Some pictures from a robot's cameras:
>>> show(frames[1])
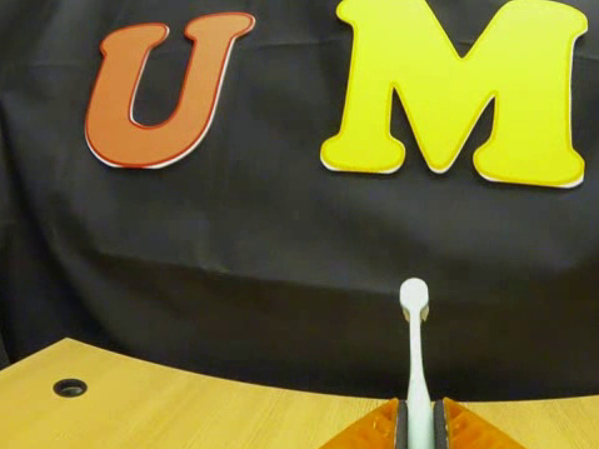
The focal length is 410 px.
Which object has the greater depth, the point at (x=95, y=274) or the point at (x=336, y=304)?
The point at (x=95, y=274)
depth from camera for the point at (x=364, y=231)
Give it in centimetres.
48.2 centimetres
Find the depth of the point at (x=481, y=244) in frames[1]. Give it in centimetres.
43.5 centimetres
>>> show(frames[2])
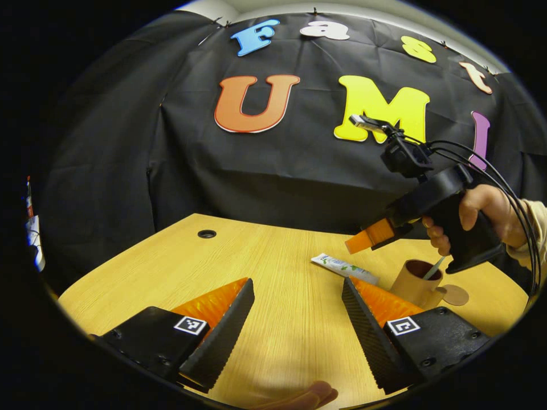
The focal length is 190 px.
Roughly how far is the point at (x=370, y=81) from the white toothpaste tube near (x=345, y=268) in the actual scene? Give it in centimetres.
65.5 centimetres
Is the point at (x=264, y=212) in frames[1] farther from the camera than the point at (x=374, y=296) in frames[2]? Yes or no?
Yes
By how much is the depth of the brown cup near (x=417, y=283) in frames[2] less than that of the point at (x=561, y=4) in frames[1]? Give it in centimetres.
20.4 centimetres
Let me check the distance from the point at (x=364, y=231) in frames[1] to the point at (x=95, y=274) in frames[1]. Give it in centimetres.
44.2 centimetres
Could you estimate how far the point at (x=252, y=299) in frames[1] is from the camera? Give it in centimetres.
52.7 centimetres
